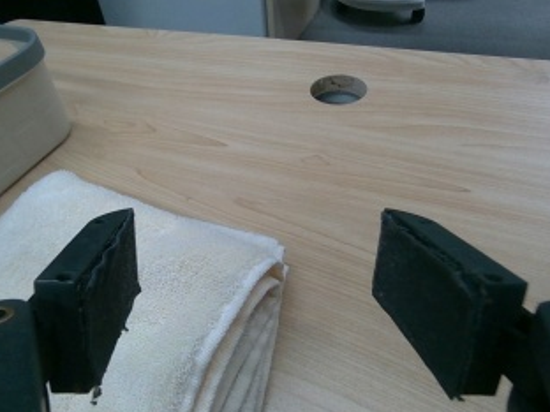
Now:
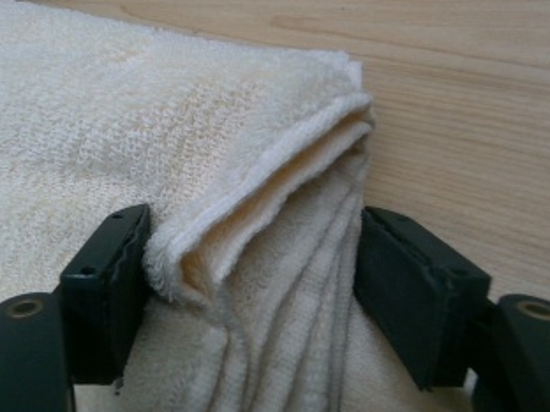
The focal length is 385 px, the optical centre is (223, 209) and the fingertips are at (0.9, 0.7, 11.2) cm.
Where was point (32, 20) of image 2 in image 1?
[107, 200]
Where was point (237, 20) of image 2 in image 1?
[214, 195]
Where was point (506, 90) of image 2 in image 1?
[358, 265]
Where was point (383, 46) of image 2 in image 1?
[298, 229]
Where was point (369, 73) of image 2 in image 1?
[289, 245]
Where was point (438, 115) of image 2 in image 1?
[323, 275]
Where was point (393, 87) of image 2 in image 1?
[302, 255]
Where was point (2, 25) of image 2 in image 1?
[90, 201]
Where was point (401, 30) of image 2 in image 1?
[309, 220]
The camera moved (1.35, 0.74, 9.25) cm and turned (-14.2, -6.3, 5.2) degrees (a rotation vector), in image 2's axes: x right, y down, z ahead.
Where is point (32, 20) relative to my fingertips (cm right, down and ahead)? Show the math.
Match in image 1: (107, 200)
Lens distortion: small
With the camera's turn undone = (107, 200) rotated by (14.2, 6.3, -5.2) degrees = (144, 113)
Parallax in x = 144 - 32 = 112 px
Pixels from centre = 144 - 223 = -79 px
Depth = (focal length · move right - pixels from centre · move ahead) / parallax = (385 · 1.35 - (-79) · 9.25) / 112 = (519.75 - (-730.75)) / 112 = 1250.5 / 112 = 11.2 cm
Right of the camera = (x - centre x) · depth / focal length = (32 - 223) · 11.2 / 385 = -5.6 cm
Down from the camera = (y - centre y) · depth / focal length = (20 - 209) · 11.2 / 385 = -5.5 cm
Offset = (right, down, depth) - fingertips = (-5.6, -5.5, 11.2) - (0.9, 0.7, 11.2) = (-6.5, -6.2, 0.0) cm
If I closed now, would that point be between the fingertips? no
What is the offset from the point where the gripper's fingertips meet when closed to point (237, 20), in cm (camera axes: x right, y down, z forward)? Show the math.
Match in image 1: (214, 195)
Lens distortion: small
With the camera's turn undone = (214, 195) rotated by (14.2, 6.3, -5.2) degrees = (251, 95)
Parallax in y = 95 - 20 = 75 px
Pixels from centre = 95 - 209 = -114 px
Depth = (focal length · move down - pixels from centre · move ahead) / parallax = (385 · 0.74 - (-114) · 9.25) / 75 = (284.9 - (-1054.5)) / 75 = 1339.4 / 75 = 17.9 cm
Right of the camera = (x - centre x) · depth / focal length = (237 - 223) · 17.9 / 385 = 0.7 cm
Down from the camera = (y - centre y) · depth / focal length = (20 - 209) · 17.9 / 385 = -8.8 cm
Offset = (right, down, depth) - fingertips = (0.7, -8.8, 17.9) - (0.9, 0.7, 11.2) = (-0.2, -9.5, 6.7) cm
If I closed now, would that point be between the fingertips? no
